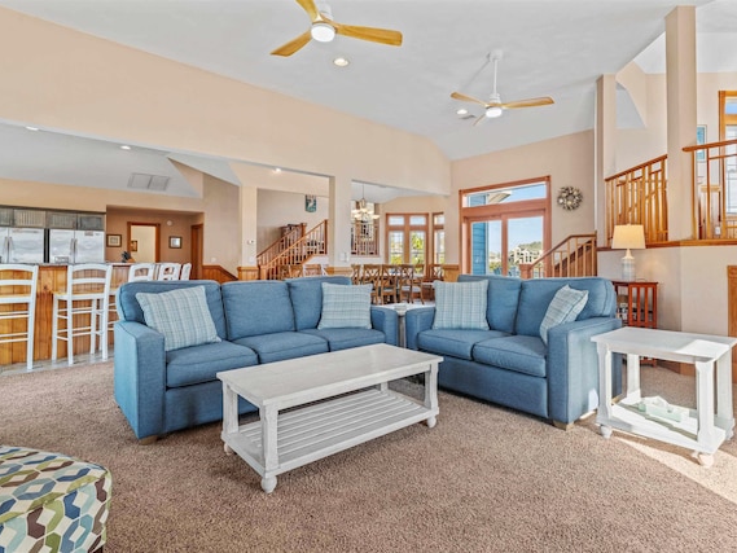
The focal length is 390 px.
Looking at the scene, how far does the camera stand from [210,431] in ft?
8.54

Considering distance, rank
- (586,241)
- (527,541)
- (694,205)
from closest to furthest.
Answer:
(527,541) → (694,205) → (586,241)

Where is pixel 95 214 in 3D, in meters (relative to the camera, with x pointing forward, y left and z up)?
(8.57, 5.77, 1.32)

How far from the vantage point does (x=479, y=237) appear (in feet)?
27.3

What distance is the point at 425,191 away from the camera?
25.5 feet

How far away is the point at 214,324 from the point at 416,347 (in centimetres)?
170

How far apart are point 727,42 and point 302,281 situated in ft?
23.1

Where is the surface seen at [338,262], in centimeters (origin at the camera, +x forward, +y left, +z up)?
(628, 46, 23)

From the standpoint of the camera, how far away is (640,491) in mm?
1810

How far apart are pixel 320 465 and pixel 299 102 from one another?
512cm

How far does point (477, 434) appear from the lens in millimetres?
2454

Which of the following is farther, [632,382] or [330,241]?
[330,241]

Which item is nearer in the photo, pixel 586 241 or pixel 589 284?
pixel 589 284

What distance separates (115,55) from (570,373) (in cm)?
528

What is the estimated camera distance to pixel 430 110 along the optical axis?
6.18 metres

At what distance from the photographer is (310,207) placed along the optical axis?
39.6 feet

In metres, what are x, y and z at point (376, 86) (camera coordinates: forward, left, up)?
(5.29, -0.12, 2.58)

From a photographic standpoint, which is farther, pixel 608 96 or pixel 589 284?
pixel 608 96

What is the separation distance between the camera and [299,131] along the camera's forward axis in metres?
5.78

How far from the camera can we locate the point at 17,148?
6.94m

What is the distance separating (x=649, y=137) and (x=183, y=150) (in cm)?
698

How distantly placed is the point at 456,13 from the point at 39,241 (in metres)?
8.63

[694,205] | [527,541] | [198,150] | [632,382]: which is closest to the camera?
[527,541]
